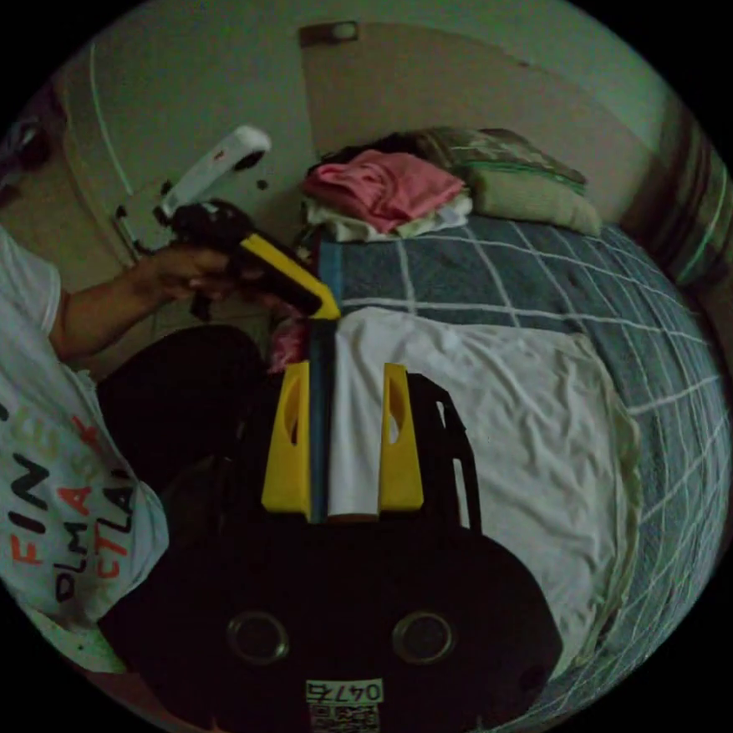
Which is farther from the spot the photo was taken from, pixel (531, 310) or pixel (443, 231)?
pixel (443, 231)
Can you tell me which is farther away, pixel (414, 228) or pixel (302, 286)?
pixel (414, 228)
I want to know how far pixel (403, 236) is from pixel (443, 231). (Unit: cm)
10.2
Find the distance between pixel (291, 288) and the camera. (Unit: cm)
19.3
